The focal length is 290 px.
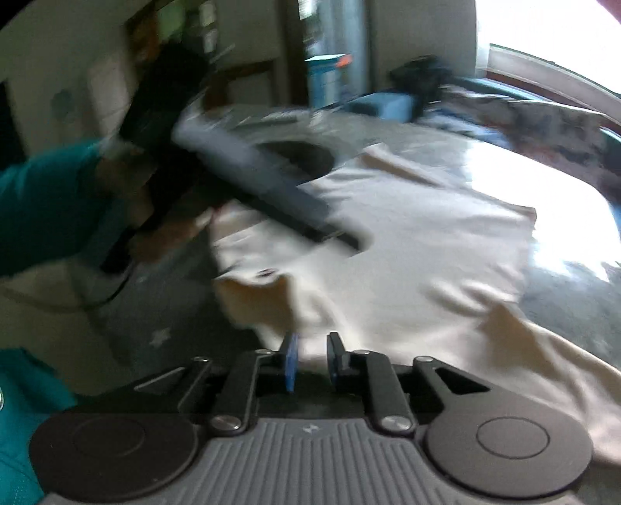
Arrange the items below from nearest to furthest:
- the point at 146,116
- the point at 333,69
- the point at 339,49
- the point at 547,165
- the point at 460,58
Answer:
the point at 146,116 → the point at 547,165 → the point at 460,58 → the point at 333,69 → the point at 339,49

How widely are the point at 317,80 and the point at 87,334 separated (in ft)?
10.726

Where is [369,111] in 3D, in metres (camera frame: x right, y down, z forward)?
(0.284, -0.765, 1.225)

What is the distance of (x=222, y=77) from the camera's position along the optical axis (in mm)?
2030

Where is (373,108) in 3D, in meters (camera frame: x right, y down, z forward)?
(0.302, -0.780, 1.214)

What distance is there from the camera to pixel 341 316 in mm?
215

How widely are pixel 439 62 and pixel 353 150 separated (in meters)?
1.552

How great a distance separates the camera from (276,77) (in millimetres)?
2155

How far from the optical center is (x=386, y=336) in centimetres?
20.4

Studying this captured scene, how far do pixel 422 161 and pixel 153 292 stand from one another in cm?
43.9

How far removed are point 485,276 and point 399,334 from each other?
113mm

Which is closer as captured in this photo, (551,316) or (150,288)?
(551,316)

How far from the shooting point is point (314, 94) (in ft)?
9.092

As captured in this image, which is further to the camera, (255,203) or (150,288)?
(150,288)

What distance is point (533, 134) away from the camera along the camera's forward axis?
3.866ft

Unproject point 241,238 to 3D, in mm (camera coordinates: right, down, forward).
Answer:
(-72, -33, 292)

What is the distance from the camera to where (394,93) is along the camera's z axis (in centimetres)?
143.0

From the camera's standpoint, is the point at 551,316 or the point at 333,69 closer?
the point at 551,316

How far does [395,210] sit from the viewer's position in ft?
1.052

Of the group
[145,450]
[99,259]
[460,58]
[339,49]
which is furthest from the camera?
[339,49]

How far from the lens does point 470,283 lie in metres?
0.232

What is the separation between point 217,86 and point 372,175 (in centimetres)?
300.1

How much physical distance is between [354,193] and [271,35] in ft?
8.231
